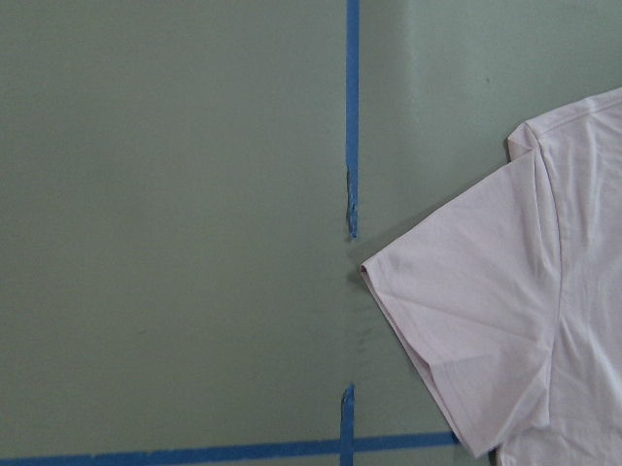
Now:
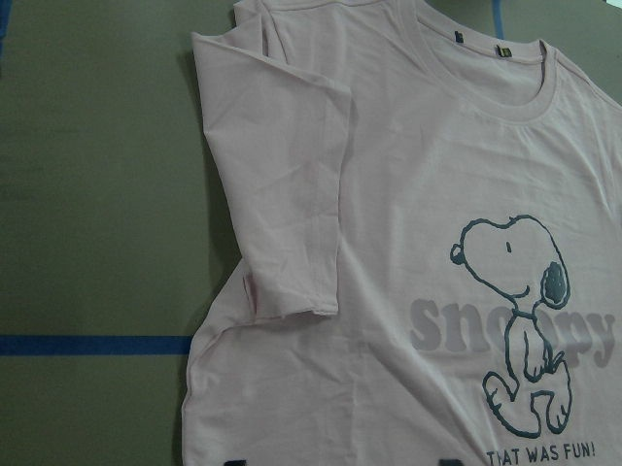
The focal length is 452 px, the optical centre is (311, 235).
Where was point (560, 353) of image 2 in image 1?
out of view
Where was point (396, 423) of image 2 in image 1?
out of view
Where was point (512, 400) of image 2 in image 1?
out of view
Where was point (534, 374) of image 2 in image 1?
out of view
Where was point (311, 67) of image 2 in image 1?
[569, 184]
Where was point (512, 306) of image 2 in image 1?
out of view
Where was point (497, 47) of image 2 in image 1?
out of view
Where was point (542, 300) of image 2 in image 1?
out of view
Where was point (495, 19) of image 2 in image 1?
out of view
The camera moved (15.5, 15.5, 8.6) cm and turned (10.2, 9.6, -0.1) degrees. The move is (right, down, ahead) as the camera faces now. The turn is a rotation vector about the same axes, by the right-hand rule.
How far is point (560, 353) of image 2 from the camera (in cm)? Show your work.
Same point in image 1: out of view, so can't triangulate
Depth by eye ≈ 35.5 cm
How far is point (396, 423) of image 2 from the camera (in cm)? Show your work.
Same point in image 1: out of view, so can't triangulate
Depth by eye ≈ 28.6 cm
